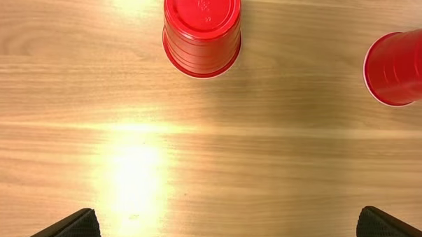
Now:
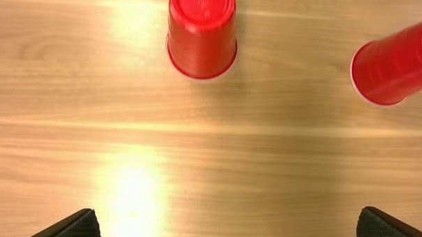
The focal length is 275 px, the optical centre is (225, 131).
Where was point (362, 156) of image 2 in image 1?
[368, 158]
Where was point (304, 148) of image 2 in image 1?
[308, 150]
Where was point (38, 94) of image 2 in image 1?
[27, 93]
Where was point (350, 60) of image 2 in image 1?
[364, 55]
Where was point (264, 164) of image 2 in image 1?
[267, 167]
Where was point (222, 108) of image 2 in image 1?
[224, 107]
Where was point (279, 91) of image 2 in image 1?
[285, 90]
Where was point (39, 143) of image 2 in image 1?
[32, 145]
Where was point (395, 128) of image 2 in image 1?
[405, 129]
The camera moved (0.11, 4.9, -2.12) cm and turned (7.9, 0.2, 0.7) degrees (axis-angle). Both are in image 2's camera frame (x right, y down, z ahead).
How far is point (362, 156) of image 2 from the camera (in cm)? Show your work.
Same point in image 1: (368, 158)
Lens distortion: small
Corrected for the turn = (368, 158) rotated by (-7.9, -0.2, -0.7) degrees = (371, 195)
Shift in y = 195 - 156 = 39 px
Pixels from centre = 195 - 131 = 64 px
Depth = (focal length * move down - pixels from centre * move ahead) / shift = (275 * 4.9 - 64 * (-2.12)) / 39 = (1347.5 - (-135.68)) / 39 = 1483.18 / 39 = 38.0 cm
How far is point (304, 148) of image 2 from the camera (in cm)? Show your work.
Same point in image 1: (308, 150)
Lens distortion: small
Corrected for the turn = (308, 150) rotated by (-7.9, -0.2, -0.7) degrees = (309, 188)
Shift in y = 188 - 148 = 40 px
Pixels from centre = 188 - 131 = 57 px
Depth = (focal length * move down - pixels from centre * move ahead) / shift = (275 * 4.9 - 57 * (-2.12)) / 40 = (1347.5 - (-120.84)) / 40 = 1468.34 / 40 = 36.7 cm
